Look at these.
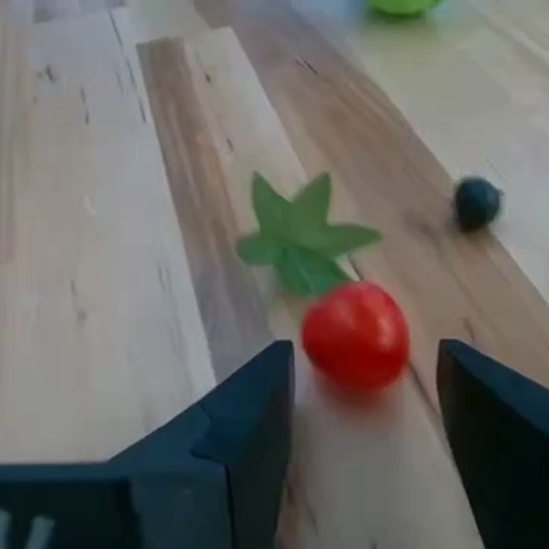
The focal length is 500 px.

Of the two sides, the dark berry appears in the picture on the right.
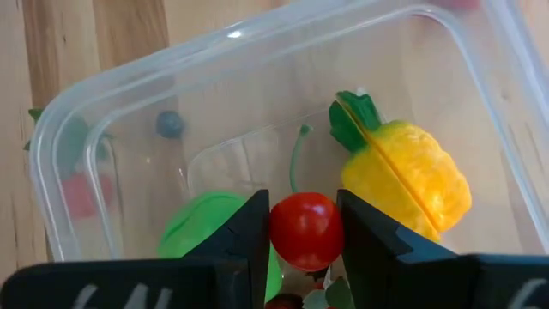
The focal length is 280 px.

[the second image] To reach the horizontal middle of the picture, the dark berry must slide right.
